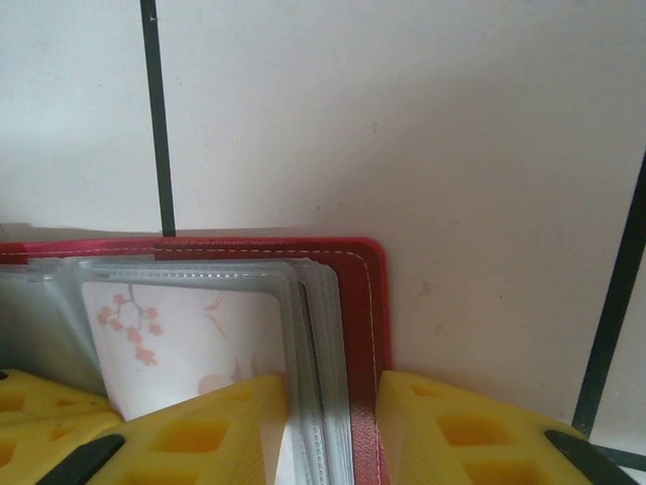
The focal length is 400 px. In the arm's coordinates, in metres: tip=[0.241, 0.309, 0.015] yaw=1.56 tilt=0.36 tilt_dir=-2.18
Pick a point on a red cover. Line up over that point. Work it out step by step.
Red cover: at (368, 303)
Going straight down, the gripper lands at: (333, 390)
Gap right in the image: about 0.008 m
Gap up in the image: about 0.022 m
Image right, in the arm's axes = (cos(yaw), sin(yaw)) = (cos(1.56), sin(1.56)) = (0.011, 1.000)
Image up, in the arm's axes = (-sin(yaw), cos(yaw)) = (-1.000, 0.011)
Move = gap right * image right + gap up * image up = 0.008 * (0.011, 1.000) + 0.022 * (-1.000, 0.011) = (-0.022, 0.008) m
Target = tip + move = (0.241, 0.309) + (-0.022, 0.008) = (0.219, 0.317) m
Distance to move = sqrt((-0.022)^2 + 0.008^2) = 0.023 m
Already lined up (within 0.02 m)? 0.023 >= 0.02, so no
